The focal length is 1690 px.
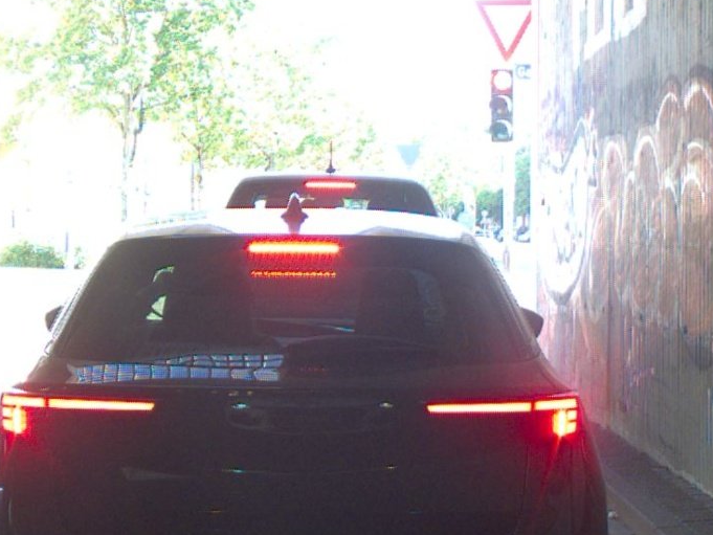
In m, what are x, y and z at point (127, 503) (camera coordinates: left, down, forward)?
(0.58, 0.57, 4.33)

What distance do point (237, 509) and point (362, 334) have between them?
0.54 metres

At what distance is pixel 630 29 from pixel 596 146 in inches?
57.4

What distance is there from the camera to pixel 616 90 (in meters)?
11.9

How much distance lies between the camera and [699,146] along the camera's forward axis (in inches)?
372

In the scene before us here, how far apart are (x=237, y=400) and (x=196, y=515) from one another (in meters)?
0.35

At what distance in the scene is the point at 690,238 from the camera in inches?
383

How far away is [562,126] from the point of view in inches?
566

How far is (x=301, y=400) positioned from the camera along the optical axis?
416cm

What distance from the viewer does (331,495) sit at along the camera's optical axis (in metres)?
4.24

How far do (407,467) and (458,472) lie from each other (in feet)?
0.67

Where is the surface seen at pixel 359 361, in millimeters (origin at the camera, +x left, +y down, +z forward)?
(-10, 239, 4490)

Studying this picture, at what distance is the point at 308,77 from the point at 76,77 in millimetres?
24708

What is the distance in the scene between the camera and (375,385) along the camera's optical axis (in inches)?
164

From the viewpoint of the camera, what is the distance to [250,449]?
429cm

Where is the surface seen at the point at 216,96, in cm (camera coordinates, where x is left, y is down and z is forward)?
(506, -587, 6094)

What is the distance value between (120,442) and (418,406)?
2.56 feet

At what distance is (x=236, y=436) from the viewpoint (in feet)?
14.1
